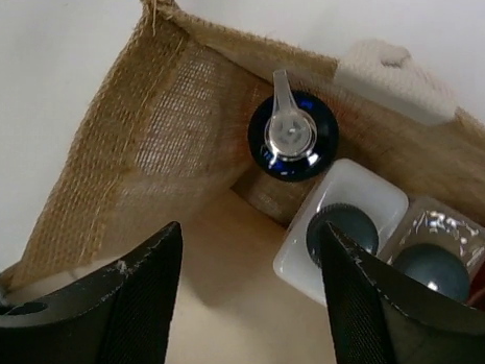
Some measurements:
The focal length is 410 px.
sideways offset the silver nozzle near (291,132) vs gripper
Write "absent" for anything that's not in the picture.
Right: 2.0 cm
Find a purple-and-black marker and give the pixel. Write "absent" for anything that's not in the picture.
absent
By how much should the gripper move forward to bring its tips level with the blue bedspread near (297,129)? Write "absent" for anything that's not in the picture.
absent
